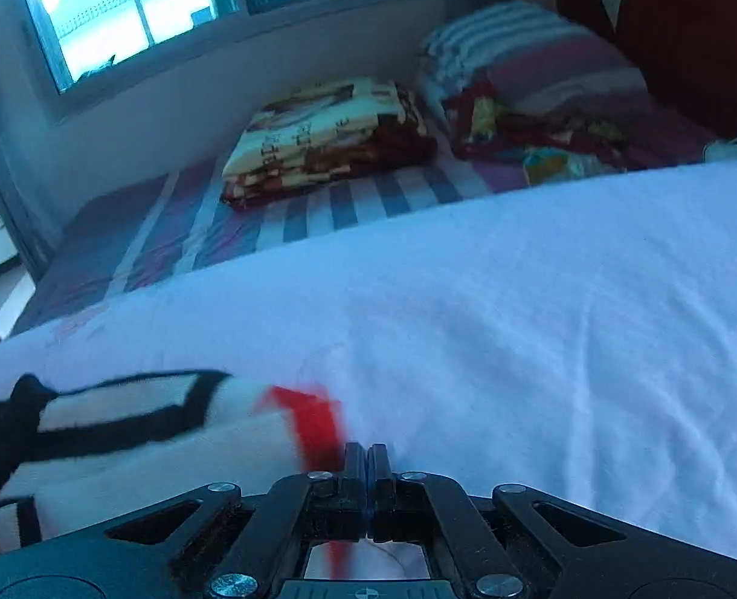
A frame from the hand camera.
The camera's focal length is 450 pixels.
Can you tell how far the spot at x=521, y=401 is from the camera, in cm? 15.7
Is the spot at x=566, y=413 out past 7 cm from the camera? yes
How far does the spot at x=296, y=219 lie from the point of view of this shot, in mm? 906
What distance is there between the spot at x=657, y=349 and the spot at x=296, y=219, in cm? 81.3
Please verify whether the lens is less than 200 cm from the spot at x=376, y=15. yes
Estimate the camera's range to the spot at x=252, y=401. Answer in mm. 166
